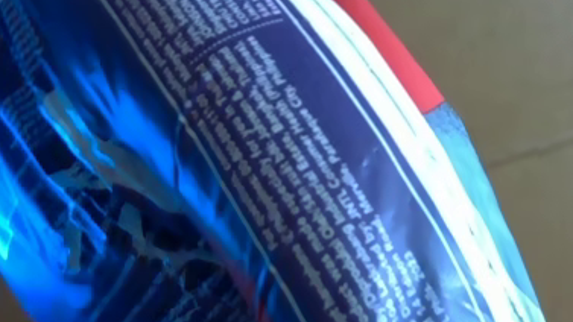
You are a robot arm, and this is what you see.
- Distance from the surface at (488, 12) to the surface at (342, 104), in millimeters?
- 195 mm
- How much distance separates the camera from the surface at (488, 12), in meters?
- 0.229 m
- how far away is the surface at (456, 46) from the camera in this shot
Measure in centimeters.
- 23.3 cm
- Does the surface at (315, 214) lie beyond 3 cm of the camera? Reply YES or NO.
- YES
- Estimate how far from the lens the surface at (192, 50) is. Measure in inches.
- 2.9 in
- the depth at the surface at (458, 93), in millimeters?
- 239 mm
